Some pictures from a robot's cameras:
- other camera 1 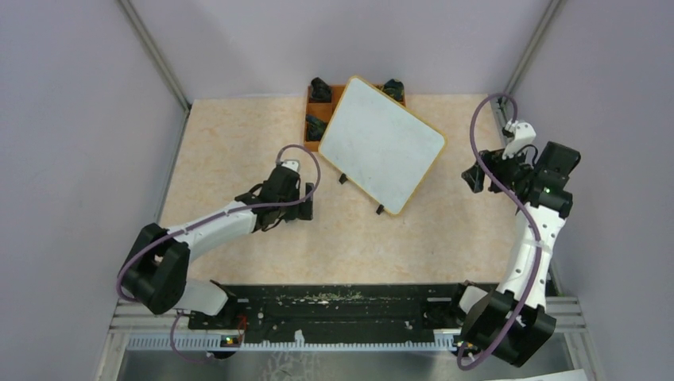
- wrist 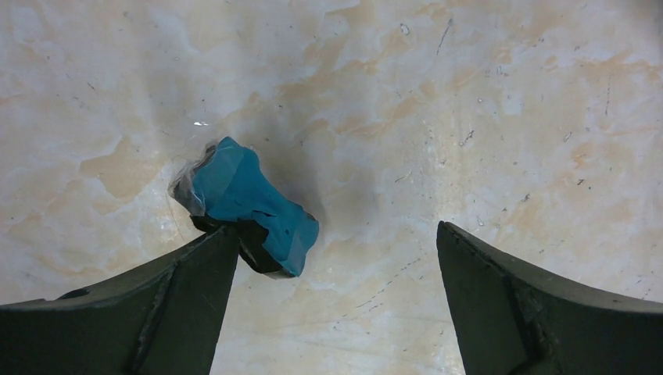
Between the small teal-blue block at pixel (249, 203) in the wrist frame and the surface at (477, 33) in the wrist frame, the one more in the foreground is the small teal-blue block at pixel (249, 203) in the wrist frame.
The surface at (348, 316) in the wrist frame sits 206 mm from the camera.
